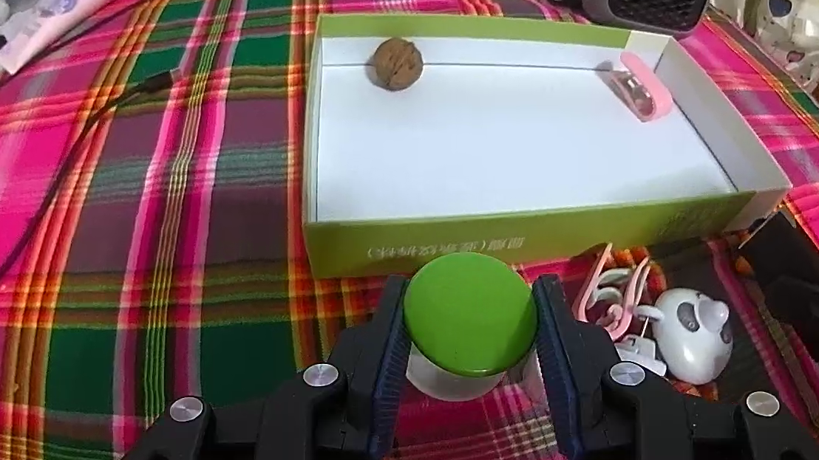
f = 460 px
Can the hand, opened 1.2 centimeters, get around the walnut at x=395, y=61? No
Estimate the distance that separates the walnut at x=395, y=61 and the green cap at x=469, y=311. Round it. About 7 inches
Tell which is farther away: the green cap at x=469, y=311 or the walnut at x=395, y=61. The walnut
